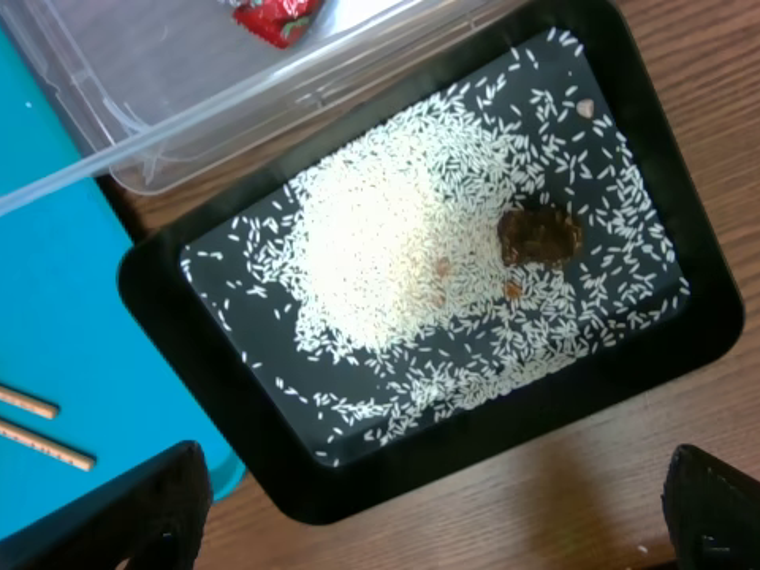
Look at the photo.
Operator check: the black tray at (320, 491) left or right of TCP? left
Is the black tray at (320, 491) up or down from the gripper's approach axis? down
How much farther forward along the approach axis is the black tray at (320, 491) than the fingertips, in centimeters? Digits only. 16.3
